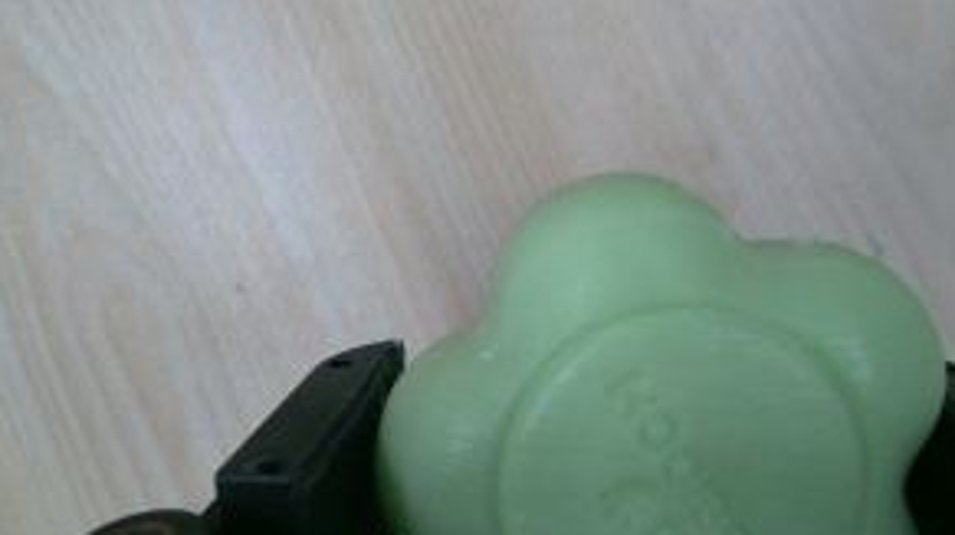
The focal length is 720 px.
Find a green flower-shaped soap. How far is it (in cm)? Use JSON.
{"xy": [654, 441], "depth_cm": 6.8}
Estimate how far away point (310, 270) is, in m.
0.142
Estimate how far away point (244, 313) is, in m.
0.142
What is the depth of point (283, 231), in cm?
14.1
